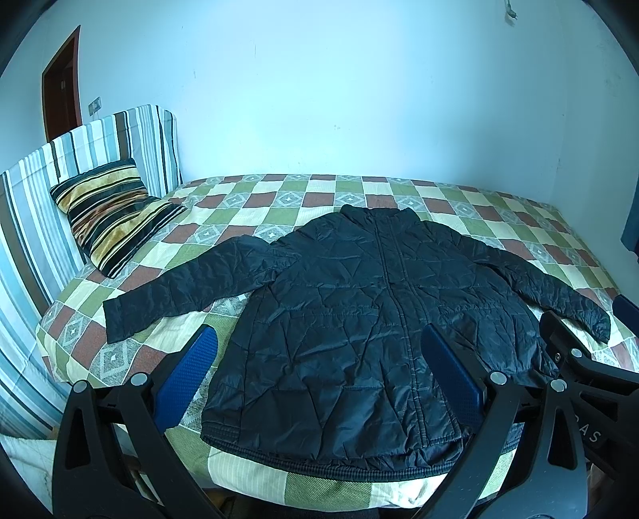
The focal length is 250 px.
closer one? the black jacket seen at (360, 311) / the spot at (477, 159)
Tell me briefly.

The black jacket seen at (360, 311), it seems.

Quick one: depth of the spot at (514, 283) in centimeters? Tell me briefly.

About 45.3 cm from the camera.

camera to the checked bed seen at (360, 187) distance pls
Answer in centimeters. Tell me briefly.

I'd say 90.9 cm.

For this image, determine the depth of the spot at (296, 75). Answer in centimeters. Tell me briefly.

The camera is 83.1 cm from the spot at (296, 75).

Give the depth of the spot at (277, 418) relative to the camera. Answer in centimeters. Tell me briefly.

It's about 25.7 cm away.

Could you estimate how far the spot at (331, 83) is from the camera in centimeters? Tell me briefly.

It's 83.6 cm away.

Between the spot at (173, 278) and the spot at (178, 437), which is at greater depth? Tell me briefly.

The spot at (173, 278).

